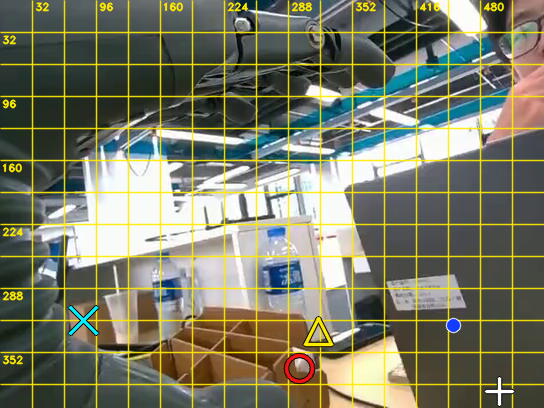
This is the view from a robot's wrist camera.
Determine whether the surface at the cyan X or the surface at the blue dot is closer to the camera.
The surface at the blue dot.
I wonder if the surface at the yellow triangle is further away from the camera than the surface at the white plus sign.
Yep.
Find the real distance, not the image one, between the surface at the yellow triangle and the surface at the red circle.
414 millimeters.
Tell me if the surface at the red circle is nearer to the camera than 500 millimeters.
Yep.
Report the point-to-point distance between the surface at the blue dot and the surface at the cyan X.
1062 millimeters.
